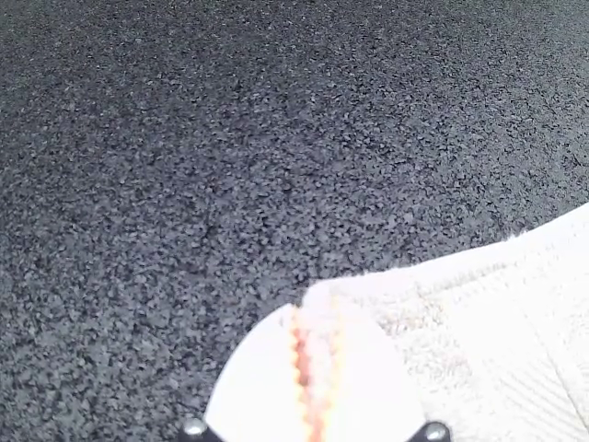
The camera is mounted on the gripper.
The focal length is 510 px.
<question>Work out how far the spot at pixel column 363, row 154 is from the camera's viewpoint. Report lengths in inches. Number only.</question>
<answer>5.8</answer>
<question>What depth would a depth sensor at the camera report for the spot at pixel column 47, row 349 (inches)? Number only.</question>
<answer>4.1</answer>
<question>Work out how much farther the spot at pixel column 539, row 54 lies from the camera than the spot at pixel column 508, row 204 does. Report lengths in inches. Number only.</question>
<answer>2.0</answer>
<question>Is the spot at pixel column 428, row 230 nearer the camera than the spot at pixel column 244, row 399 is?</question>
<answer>no</answer>
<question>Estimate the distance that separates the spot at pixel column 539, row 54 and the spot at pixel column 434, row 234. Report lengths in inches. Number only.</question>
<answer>4.7</answer>
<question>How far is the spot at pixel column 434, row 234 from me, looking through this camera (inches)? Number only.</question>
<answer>5.3</answer>
